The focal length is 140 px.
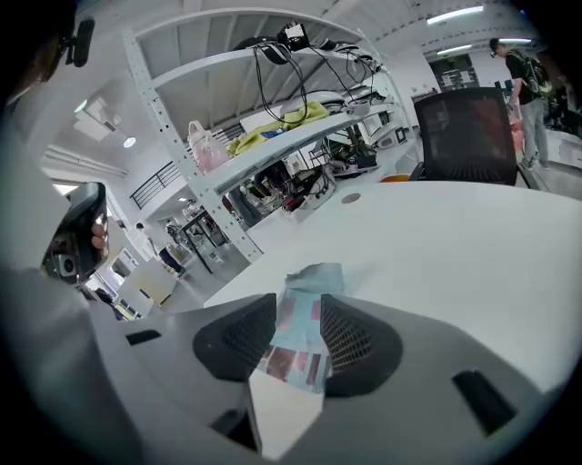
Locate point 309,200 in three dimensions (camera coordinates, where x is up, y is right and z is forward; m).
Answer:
(0.134, 0.064, 0.656)

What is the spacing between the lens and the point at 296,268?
27.1 cm

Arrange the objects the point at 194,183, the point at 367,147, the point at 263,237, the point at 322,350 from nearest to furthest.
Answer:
the point at 322,350 < the point at 194,183 < the point at 263,237 < the point at 367,147

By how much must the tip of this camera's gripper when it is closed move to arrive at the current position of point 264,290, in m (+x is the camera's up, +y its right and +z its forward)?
(-0.074, -0.059, 0.156)

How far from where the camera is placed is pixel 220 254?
2152mm

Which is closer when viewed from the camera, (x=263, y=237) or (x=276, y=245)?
(x=276, y=245)

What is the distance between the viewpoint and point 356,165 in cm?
80.4

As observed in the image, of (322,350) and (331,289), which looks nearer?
(322,350)

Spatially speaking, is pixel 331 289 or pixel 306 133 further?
pixel 306 133

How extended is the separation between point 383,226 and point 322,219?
0.17m

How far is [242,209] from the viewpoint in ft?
6.68

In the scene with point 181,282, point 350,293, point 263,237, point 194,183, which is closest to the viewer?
point 350,293

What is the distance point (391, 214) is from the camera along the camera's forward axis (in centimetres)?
24.7

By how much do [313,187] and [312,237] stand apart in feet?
1.38

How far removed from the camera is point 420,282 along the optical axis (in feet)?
0.41

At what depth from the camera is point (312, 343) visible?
12.0 cm

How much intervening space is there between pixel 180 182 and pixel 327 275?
6888 millimetres

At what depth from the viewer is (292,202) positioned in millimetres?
709

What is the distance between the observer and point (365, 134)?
1.54 m

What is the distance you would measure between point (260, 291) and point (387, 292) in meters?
0.23

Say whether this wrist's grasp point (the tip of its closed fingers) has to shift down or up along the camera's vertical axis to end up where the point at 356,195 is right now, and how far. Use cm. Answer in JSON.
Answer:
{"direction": "up", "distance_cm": 14.8}

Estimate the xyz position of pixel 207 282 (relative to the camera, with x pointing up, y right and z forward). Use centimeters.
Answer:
(-71.4, -114.8, 153.7)

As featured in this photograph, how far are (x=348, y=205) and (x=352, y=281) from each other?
0.23 m

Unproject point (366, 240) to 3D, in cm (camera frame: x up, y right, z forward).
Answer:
(-2.2, 12.7, 23.3)

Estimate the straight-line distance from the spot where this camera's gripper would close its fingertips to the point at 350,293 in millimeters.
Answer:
108

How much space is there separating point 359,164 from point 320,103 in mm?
443

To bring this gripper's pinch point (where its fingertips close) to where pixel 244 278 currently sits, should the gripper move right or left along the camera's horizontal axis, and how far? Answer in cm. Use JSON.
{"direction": "left", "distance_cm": 12.8}
